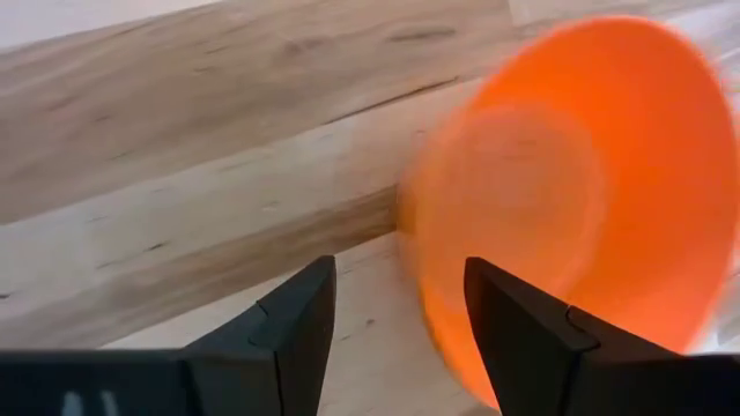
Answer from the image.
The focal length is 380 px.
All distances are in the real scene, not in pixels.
Question: How much is the distance from pixel (176,254) to pixel (692,366)?
Answer: about 5.0 inches

Question: how far between pixel (382,227) and pixel (639,258)
Answer: about 4.1 inches

Question: Distance of pixel (176,254) from the lens?
Answer: about 4.7 inches

Question: Pixel (310,203) and pixel (89,210): distance?
Answer: about 2.6 inches

Question: How far does pixel (89,210) lie from the point of view of this shot?
Answer: about 4.3 inches

Question: What distance is pixel (639,258) from the camera at?
Answer: about 5.8 inches

Question: What's the front-to-back distance from pixel (692,366) to pixel (187,176), relative to the camera?
Answer: about 3.0 inches

